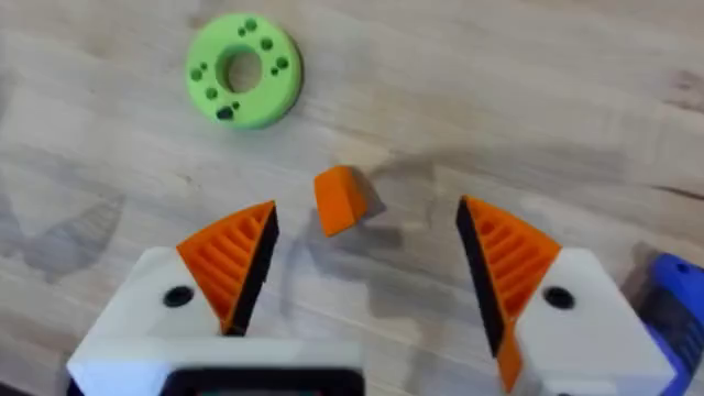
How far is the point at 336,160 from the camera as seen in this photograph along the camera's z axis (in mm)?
323

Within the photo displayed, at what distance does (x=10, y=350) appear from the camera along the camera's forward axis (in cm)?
36.5

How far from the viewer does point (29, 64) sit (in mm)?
348

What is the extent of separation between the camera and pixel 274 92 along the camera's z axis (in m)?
0.31

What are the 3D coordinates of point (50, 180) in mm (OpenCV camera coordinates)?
(-268, -10, 350)

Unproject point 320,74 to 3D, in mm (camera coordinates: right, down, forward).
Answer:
(-29, -94, 321)

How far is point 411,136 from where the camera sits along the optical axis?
0.32 metres

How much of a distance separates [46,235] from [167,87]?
172 millimetres

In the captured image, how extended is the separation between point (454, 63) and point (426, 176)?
0.295 ft

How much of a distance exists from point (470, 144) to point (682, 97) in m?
0.15

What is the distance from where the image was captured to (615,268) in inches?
11.93

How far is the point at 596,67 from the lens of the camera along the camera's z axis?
299 millimetres

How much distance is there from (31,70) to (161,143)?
0.14 metres

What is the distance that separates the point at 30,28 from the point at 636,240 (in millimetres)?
525

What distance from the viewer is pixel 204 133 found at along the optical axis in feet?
1.09

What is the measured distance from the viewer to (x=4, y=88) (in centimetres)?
35.2

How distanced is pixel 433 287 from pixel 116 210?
0.28 meters

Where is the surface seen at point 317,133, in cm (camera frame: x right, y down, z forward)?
(-3.2, -4.7, 32.3)

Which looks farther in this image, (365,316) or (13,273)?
(13,273)

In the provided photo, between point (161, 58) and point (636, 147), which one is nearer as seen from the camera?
point (636, 147)
